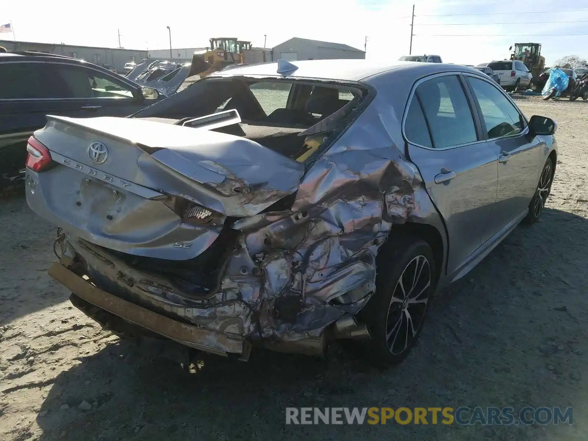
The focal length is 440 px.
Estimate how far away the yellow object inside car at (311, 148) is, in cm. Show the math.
Endpoints: (321, 134), (297, 161)
Real size ≈ 18.6 cm
Size in pixels = √((321 − 297)² + (161 − 134)²) = 36 px
Depth = focal length × real size / size in pixels = 440 × 18.6 / 36 = 227.3 cm
